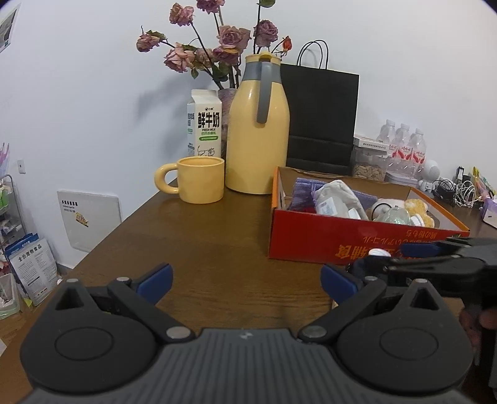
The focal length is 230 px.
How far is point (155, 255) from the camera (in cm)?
27.9
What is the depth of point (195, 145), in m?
0.546
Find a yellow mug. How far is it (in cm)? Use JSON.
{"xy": [201, 176], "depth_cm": 41.8}
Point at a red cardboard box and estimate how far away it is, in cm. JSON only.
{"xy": [301, 236], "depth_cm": 26.7}
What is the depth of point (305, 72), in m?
0.524
